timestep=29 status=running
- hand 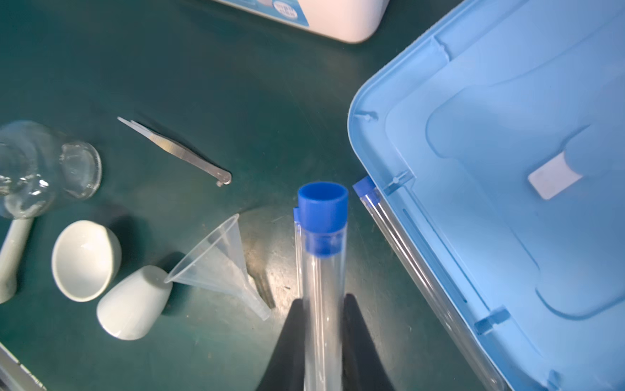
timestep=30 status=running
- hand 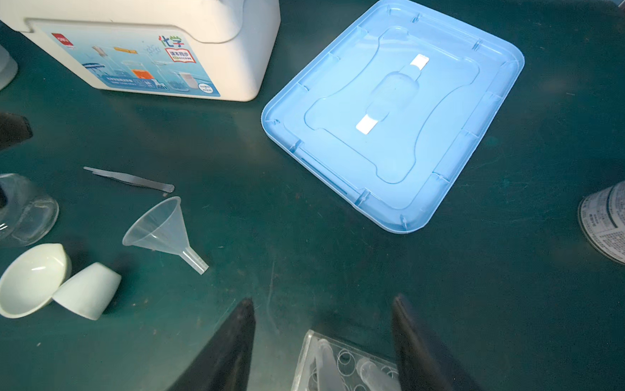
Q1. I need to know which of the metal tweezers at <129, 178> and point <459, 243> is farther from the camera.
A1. metal tweezers at <129, 178>

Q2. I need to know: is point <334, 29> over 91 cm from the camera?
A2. No

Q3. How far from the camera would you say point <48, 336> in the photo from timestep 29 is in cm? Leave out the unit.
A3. 26.4

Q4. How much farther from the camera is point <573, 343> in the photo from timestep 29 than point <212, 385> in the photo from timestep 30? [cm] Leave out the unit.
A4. 9.2

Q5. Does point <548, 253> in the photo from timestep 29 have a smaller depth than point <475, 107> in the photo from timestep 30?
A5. Yes

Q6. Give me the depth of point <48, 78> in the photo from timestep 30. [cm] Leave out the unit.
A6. 39.4

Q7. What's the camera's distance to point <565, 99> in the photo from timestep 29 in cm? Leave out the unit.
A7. 14.9

